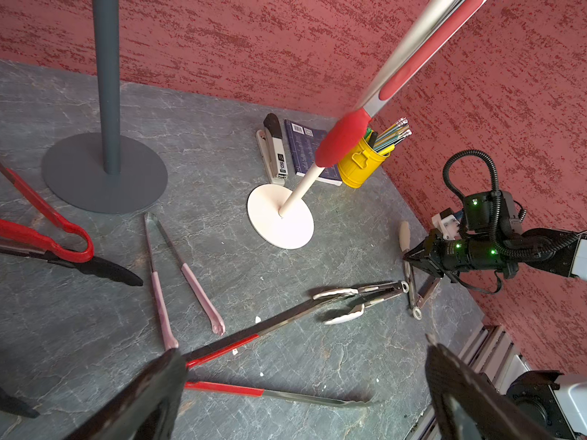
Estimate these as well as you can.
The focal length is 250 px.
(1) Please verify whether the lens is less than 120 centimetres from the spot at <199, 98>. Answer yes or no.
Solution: Yes
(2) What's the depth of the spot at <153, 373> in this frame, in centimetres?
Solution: 8.1 centimetres
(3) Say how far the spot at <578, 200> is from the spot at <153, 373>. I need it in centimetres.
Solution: 80.0 centimetres
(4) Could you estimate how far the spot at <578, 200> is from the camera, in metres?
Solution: 0.509 metres
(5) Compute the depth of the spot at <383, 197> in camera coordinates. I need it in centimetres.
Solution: 71.6 centimetres
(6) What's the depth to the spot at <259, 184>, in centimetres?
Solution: 49.8 centimetres
